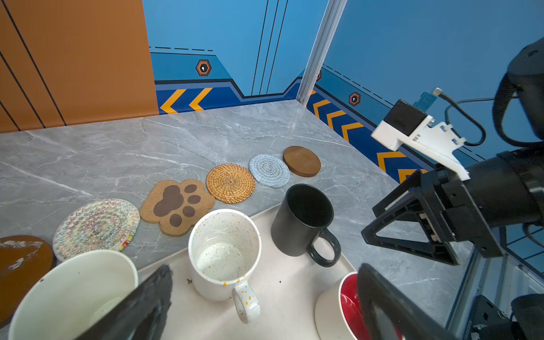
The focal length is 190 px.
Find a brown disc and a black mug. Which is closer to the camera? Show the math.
Brown disc: at (301, 159), depth ≈ 53.5 cm
Black mug: at (291, 234), depth ≈ 30.7 cm
Comparison: 30.7 < 53.5
Closer: black mug
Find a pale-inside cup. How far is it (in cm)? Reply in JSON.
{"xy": [78, 292], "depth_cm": 20.1}
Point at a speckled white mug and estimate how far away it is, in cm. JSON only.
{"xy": [225, 237], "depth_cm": 31.1}
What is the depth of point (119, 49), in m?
0.426
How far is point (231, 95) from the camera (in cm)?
67.2
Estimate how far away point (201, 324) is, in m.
0.253
